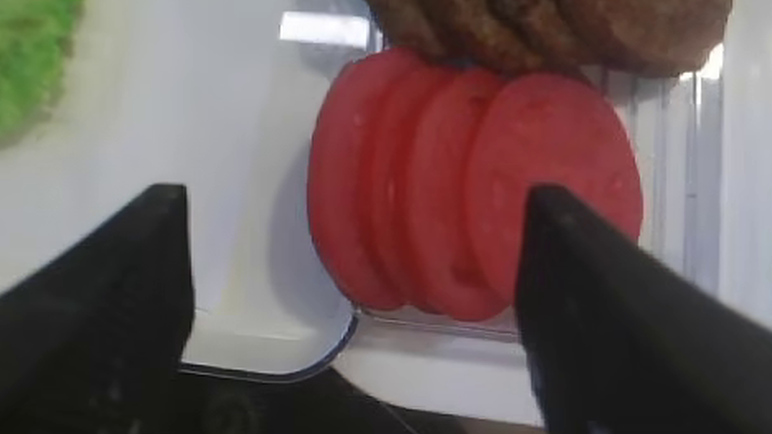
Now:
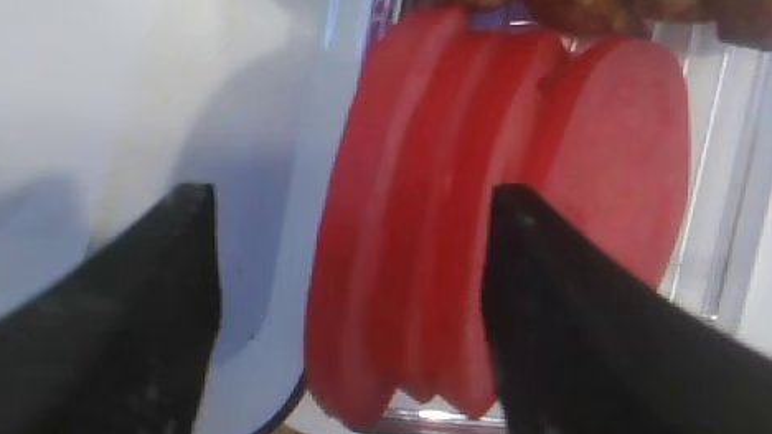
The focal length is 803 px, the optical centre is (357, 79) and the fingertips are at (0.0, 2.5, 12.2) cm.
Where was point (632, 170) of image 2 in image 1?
[565, 154]
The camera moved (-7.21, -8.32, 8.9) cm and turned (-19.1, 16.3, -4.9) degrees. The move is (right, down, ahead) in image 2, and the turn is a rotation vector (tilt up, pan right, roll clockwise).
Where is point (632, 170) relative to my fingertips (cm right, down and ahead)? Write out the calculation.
In image 1: (565, 154)
Lens distortion: small
Without the rotation = (565, 154) rotated by (19.1, -16.3, 4.9) degrees = (337, -110)
Shift in x = 337 - 632 = -295 px
Pixels from centre = 337 - 357 = -20 px
Depth = (focal length * move right - pixels from centre * move ahead) / shift = (803 * (-7.21) - (-20) * 8.9) / (-295) = (-5789.63 - (-178)) / (-295) = -5611.63 / (-295) = 19.0 cm
Right of the camera = (x - centre x) * depth / focal length = (632 - 357) * 19.0 / 803 = 6.5 cm
Down from the camera = (y - centre y) * depth / focal length = (170 - 79) * 19.0 / 803 = 2.2 cm
Offset = (right, down, depth) - fingertips = (6.5, 2.2, 19.0) - (0.0, 2.5, 12.2) = (6.5, -0.3, 6.8) cm
Would the fingertips close on that exact spot? no
